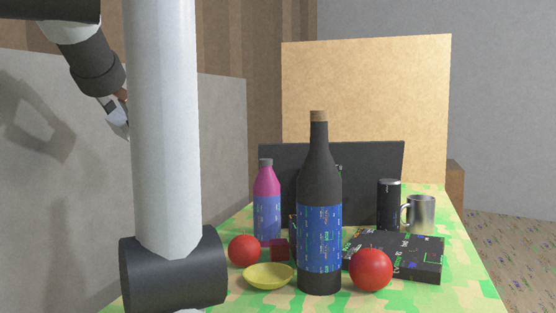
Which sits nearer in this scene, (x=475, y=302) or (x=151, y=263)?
(x=151, y=263)

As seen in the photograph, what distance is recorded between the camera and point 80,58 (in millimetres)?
563

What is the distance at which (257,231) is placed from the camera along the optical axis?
35.33 inches

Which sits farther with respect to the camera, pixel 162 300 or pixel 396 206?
pixel 396 206

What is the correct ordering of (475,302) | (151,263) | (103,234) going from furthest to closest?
(103,234) > (475,302) > (151,263)

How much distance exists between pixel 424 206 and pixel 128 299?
719mm

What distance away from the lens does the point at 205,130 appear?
135.3cm

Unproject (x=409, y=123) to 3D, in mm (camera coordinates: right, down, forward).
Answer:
(488, -124, 1526)

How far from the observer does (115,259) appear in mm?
928

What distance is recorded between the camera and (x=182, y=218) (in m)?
0.45

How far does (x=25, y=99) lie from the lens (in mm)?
695

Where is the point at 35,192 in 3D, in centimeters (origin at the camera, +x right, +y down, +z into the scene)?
(-42.5, 6.3, 71.9)

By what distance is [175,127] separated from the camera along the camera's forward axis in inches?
16.94

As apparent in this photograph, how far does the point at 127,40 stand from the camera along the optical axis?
422 millimetres

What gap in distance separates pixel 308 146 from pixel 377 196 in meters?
0.20

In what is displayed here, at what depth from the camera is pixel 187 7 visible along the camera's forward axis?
1.394 ft

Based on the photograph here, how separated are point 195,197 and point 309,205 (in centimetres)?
24.5

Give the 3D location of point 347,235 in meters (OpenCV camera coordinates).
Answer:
(0.164, 0.186, 0.971)

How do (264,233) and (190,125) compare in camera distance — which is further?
(264,233)

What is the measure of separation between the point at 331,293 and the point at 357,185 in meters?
0.37

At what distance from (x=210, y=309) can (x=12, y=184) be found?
1.262 ft

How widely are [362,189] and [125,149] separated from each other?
1.871ft

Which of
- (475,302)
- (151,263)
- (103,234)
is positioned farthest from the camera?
(103,234)
